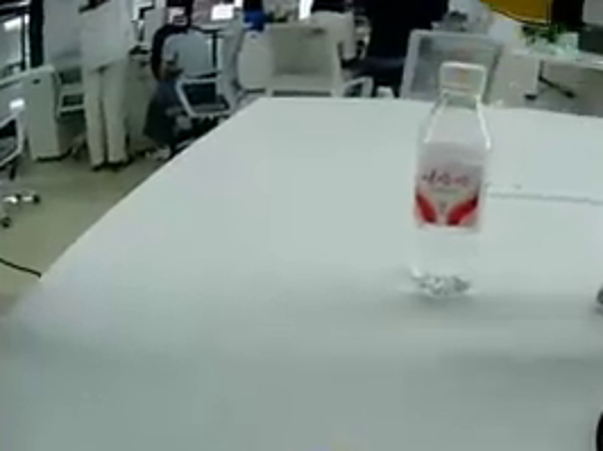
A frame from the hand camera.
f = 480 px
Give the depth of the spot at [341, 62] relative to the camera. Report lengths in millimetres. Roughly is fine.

approx. 2633 mm

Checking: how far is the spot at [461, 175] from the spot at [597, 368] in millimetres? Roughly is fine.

approx. 164 mm

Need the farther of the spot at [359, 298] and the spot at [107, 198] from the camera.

the spot at [107, 198]

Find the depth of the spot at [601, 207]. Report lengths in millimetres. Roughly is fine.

approx. 506 mm

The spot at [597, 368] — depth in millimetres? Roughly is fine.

approx. 264 mm

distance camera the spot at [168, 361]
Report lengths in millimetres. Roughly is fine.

approx. 319 mm

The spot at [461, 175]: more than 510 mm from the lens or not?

no

